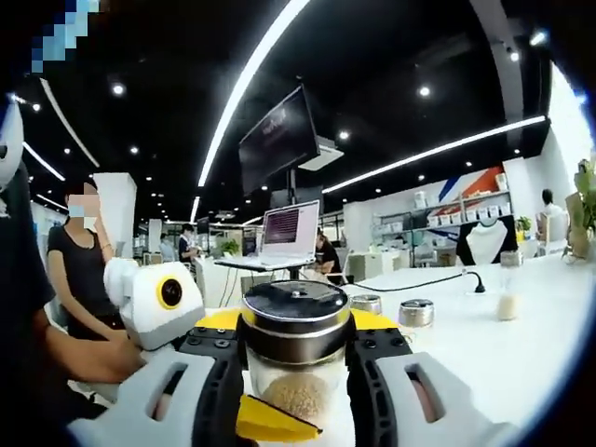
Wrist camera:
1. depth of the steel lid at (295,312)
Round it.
3 inches
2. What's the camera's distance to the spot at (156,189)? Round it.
198 inches
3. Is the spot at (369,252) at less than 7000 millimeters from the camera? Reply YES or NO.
YES
